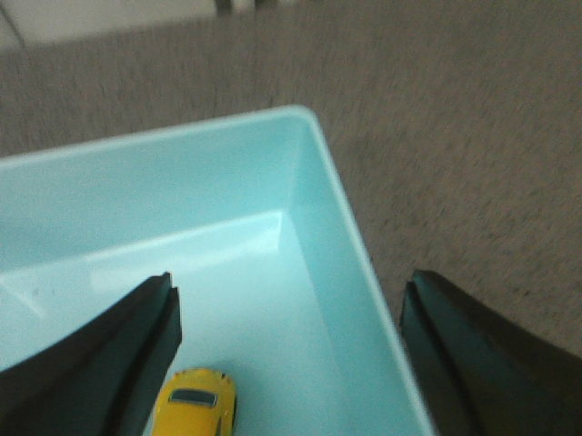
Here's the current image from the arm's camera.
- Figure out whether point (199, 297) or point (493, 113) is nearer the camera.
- Going with point (199, 297).
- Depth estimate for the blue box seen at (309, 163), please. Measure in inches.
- The blue box seen at (309, 163) sits about 11.1 inches away.
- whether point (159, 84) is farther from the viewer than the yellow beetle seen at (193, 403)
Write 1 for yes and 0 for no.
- 1
